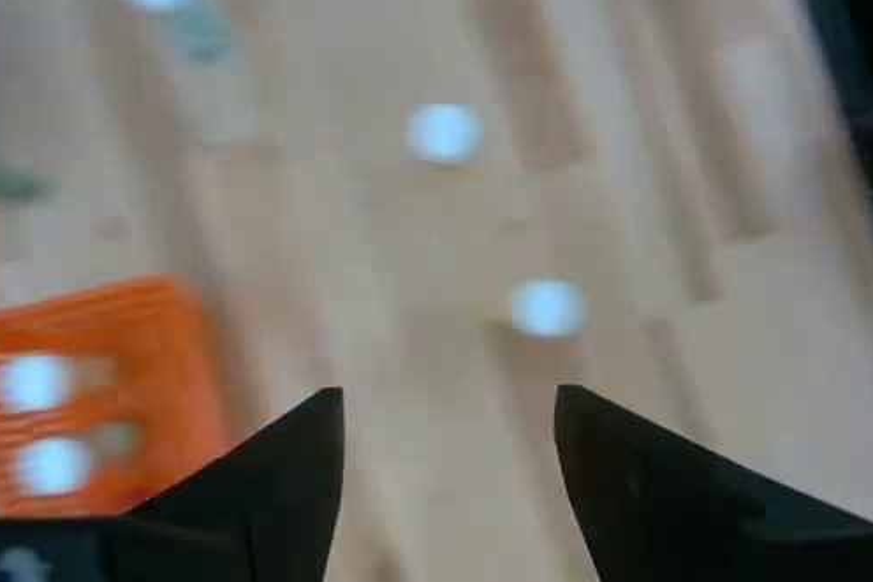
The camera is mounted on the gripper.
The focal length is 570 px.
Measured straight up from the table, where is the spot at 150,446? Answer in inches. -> roughly 0.0 inches
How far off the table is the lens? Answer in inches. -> roughly 12.8 inches
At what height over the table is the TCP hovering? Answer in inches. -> roughly 8.5 inches
